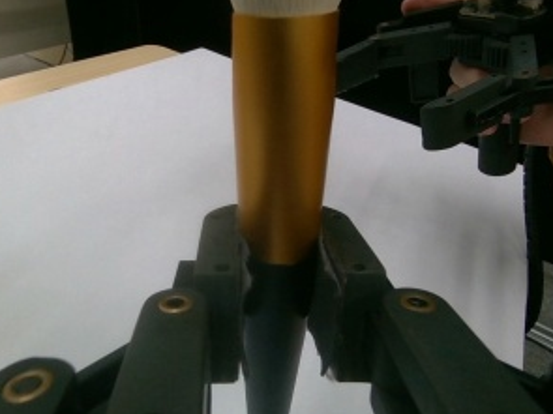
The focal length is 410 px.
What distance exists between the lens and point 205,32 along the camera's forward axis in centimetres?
126.3

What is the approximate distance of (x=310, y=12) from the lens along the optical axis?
0.066 metres

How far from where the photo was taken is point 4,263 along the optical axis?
242 mm

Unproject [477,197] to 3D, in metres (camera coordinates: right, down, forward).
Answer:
(0.208, -0.010, 0.448)

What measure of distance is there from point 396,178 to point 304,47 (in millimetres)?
393

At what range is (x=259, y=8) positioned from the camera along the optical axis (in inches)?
2.62

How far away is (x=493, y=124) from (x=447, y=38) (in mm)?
81

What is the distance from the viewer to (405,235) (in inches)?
14.35

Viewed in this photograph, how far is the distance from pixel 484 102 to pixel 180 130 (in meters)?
0.306

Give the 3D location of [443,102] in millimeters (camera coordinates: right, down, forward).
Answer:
(74, -47, 190)

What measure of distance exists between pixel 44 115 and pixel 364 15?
31.65 inches

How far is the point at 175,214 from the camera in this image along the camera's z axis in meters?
0.317

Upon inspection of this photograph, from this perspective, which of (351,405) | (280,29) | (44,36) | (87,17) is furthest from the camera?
(44,36)

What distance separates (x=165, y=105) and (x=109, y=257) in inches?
9.86

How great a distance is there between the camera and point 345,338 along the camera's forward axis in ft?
0.246

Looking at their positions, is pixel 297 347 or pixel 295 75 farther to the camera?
pixel 297 347

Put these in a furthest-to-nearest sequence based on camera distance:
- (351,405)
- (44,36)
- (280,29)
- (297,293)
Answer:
(44,36)
(351,405)
(297,293)
(280,29)

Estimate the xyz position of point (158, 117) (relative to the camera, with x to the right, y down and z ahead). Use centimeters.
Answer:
(-13.0, -9.9, 43.9)

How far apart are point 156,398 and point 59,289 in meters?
0.222

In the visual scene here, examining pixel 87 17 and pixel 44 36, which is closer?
pixel 87 17

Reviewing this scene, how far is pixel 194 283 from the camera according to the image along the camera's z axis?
75mm

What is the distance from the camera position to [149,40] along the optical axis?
1400 mm

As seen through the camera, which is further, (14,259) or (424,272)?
(424,272)
